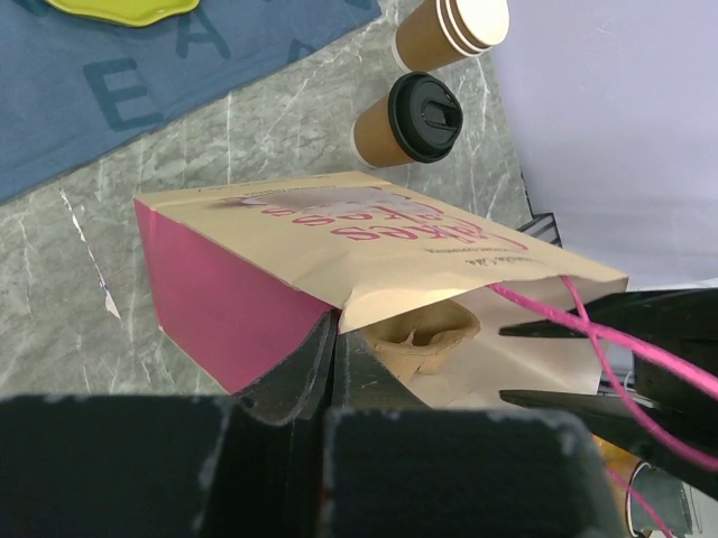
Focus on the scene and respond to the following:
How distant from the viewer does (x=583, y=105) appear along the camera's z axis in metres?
0.63

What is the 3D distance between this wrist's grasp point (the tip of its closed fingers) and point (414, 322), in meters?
0.12

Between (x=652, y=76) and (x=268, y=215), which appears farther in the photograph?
(x=652, y=76)

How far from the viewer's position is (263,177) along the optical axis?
432 mm

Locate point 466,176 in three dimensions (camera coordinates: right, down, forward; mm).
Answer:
(152, -134, 614)

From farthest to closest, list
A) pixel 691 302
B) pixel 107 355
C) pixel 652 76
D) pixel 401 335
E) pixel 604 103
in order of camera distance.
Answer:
1. pixel 604 103
2. pixel 652 76
3. pixel 107 355
4. pixel 401 335
5. pixel 691 302

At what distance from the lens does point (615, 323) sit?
0.710 ft

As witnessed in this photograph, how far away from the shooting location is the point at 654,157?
23.30 inches

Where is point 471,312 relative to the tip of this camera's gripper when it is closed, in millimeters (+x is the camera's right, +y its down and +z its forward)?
(73, 6, 110)

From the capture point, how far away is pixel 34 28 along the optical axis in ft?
1.06

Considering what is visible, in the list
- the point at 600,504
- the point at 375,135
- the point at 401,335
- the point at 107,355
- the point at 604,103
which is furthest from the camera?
the point at 604,103

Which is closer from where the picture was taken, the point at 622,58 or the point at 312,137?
the point at 312,137

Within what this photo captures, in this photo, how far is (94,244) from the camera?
1.127 feet

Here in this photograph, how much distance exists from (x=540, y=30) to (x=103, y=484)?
0.76 metres

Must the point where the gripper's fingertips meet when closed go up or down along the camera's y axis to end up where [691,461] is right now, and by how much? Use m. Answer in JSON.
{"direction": "down", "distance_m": 0.063}

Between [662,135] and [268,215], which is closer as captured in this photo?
[268,215]

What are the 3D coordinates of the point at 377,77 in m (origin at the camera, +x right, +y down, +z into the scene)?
(0.024, -0.232, 0.524)

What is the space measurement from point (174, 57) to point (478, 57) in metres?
0.45

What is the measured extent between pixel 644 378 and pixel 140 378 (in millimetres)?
361

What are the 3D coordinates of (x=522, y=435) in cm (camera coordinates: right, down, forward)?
(1.2, 1.2, 3.2)

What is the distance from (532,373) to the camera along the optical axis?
263 millimetres

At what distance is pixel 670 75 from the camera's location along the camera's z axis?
54.4 centimetres

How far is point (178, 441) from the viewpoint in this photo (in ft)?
0.10

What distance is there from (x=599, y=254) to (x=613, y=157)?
15.7 cm

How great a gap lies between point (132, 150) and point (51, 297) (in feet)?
0.43

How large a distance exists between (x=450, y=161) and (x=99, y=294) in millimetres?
448

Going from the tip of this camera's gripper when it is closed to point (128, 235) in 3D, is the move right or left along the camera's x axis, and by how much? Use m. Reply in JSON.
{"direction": "left", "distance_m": 0.182}
